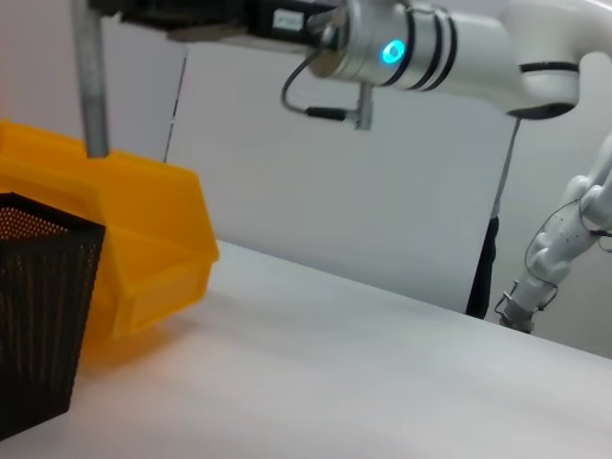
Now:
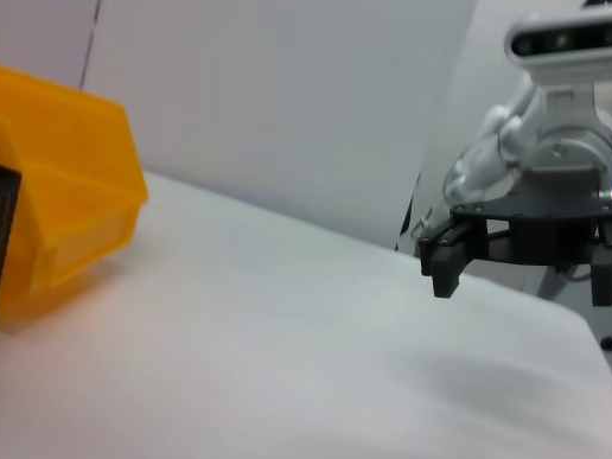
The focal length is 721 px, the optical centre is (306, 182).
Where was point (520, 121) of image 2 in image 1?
[602, 188]
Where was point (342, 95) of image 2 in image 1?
[406, 162]
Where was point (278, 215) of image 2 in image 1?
[348, 280]
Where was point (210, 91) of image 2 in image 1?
[281, 164]
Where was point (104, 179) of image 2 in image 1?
[181, 241]
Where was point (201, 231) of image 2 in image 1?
[272, 294]
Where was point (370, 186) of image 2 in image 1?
[439, 250]
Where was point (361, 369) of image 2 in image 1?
[426, 420]
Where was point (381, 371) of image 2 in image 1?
[446, 423]
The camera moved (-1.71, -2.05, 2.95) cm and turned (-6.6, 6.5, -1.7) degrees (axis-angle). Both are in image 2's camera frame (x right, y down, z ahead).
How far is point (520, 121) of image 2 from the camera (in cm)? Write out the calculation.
Same point in image 1: (602, 188)
Lens distortion: small
Without the rotation = (602, 188) rotated by (6.6, -6.5, 1.7) degrees = (512, 113)
Shift in x = 512 - 520 = -8 px, too small to triangulate
Estimated depth ≈ 182.4 cm
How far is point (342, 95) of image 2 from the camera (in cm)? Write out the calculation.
Same point in image 1: (406, 162)
Lens distortion: small
Without the rotation = (406, 162) rotated by (6.6, -6.5, 1.7) degrees = (326, 81)
Shift in x = 326 - 342 = -16 px
Pixels from centre = 326 - 306 = 20 px
Depth = (focal length * move right - pixels from centre * move ahead) / shift = (721 * (-1.71) - 20 * 2.95) / (-16) = (-1232.91 - 59) / (-16) = -1291.91 / (-16) = 80.7 cm
